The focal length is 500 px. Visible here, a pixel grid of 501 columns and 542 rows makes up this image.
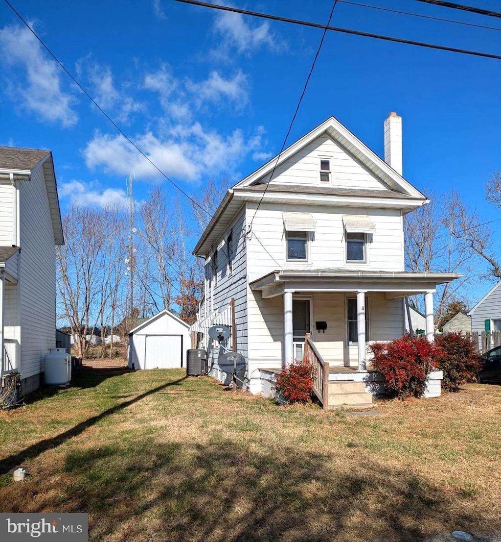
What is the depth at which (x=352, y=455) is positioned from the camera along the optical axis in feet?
22.5

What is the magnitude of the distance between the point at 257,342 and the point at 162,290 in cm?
2699

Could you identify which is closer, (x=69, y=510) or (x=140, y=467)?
(x=69, y=510)

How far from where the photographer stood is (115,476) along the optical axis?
5.95m

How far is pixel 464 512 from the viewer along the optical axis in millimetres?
4793

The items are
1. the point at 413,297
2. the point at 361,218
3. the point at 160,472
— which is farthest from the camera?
the point at 413,297

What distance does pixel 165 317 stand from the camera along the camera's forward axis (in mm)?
27359

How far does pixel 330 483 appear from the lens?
18.4ft

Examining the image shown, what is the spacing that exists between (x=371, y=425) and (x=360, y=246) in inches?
283

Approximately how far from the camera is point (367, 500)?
5.10 metres

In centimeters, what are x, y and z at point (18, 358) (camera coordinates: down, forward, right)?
(228, 1288, -603)

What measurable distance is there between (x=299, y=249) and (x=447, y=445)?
8.01 meters

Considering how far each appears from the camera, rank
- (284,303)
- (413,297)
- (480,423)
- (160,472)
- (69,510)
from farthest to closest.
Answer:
(413,297) > (284,303) > (480,423) > (160,472) > (69,510)

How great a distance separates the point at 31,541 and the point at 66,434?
4.39 metres

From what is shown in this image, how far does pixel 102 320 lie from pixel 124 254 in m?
5.81

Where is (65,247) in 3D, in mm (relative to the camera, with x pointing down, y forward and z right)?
(-1834, 39094, -14574)

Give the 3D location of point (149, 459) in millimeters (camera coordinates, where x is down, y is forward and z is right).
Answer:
(2539, 6668, -1360)

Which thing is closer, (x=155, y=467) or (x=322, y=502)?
(x=322, y=502)

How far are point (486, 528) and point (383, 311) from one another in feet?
35.6

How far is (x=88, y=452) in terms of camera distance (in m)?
7.11

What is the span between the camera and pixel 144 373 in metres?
23.3

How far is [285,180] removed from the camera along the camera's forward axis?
14.8 metres

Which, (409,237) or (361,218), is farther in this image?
(409,237)
